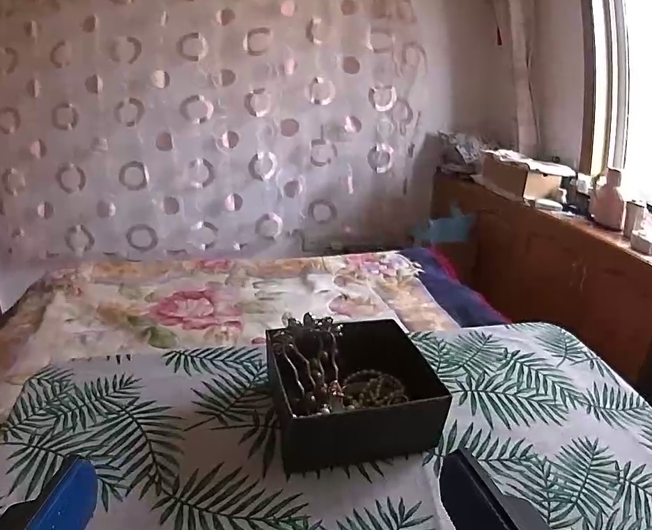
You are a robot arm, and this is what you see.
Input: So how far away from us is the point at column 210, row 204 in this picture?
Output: 2097 mm
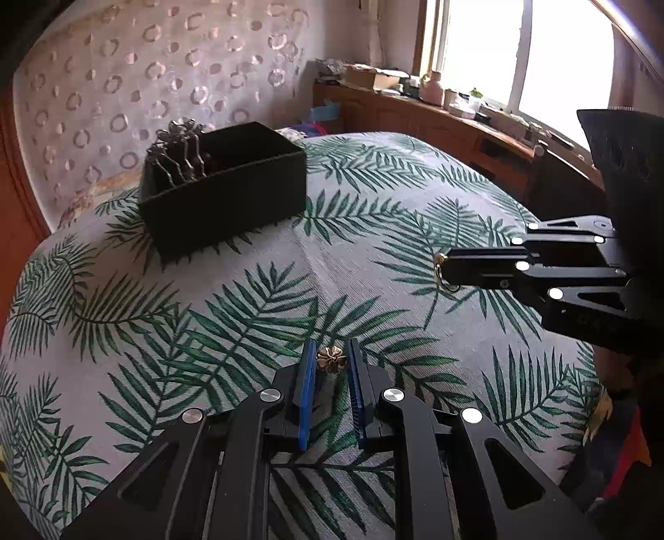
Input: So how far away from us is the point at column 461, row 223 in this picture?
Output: 226 mm
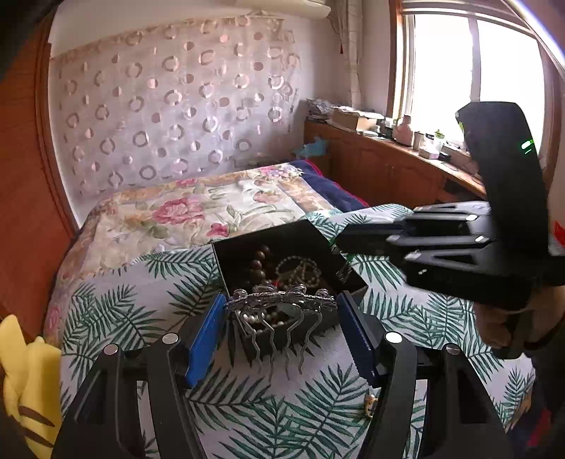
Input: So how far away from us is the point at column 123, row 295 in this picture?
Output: 236 mm
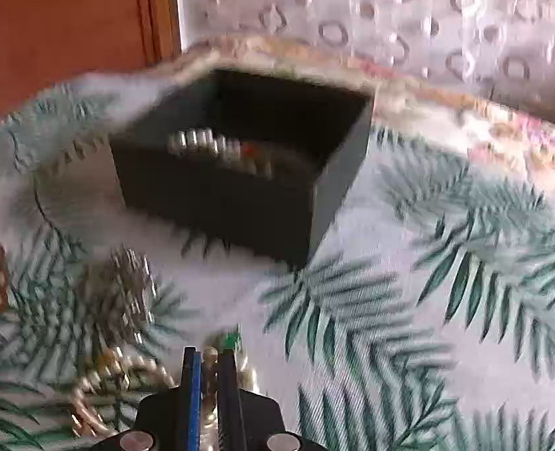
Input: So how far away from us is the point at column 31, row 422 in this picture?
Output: 145 mm
